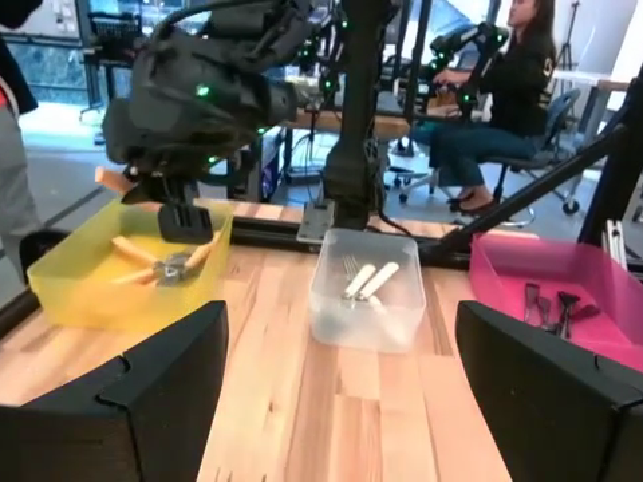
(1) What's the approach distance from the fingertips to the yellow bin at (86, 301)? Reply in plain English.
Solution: The approach-axis offset between the TCP and the yellow bin is 13 in.
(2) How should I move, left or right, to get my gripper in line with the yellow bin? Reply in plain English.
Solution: With the gripper as reference, the yellow bin sits to the left.
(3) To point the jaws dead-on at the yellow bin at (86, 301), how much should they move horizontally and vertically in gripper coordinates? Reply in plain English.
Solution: The alignment correction needed for the yellow bin at (86, 301) in the gripper frame is 10 in to the left and 6 in down.
